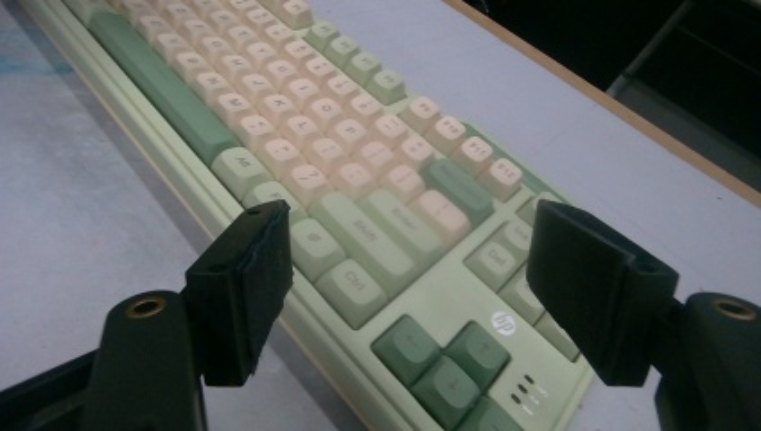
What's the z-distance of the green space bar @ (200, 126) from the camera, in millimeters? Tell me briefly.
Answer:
Measured from the camera, the green space bar @ (200, 126) is 171 mm away.
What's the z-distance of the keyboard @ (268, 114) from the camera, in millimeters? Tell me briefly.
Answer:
Measured from the camera, the keyboard @ (268, 114) is 191 mm away.
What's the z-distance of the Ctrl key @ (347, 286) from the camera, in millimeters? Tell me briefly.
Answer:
Measured from the camera, the Ctrl key @ (347, 286) is 141 mm away.
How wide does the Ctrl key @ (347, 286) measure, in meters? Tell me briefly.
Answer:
The width across the Ctrl key @ (347, 286) works out to 0.022 m.
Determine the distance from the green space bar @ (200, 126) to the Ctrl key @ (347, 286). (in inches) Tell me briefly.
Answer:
From the green space bar @ (200, 126) to the Ctrl key @ (347, 286) it is 3.9 in.
